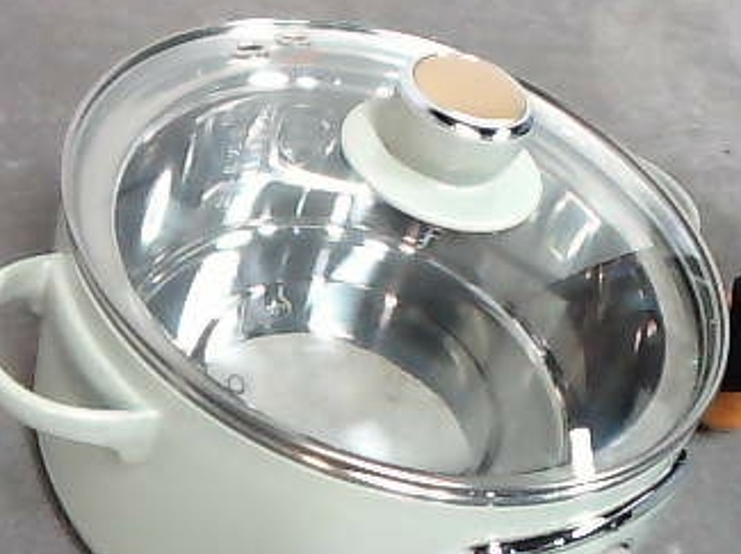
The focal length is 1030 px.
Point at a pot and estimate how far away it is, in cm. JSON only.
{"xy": [320, 530], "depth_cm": 30.1}
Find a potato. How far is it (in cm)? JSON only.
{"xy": [739, 411], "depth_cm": 53.3}
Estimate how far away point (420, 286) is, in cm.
46.6
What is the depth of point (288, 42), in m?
0.418
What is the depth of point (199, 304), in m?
0.450
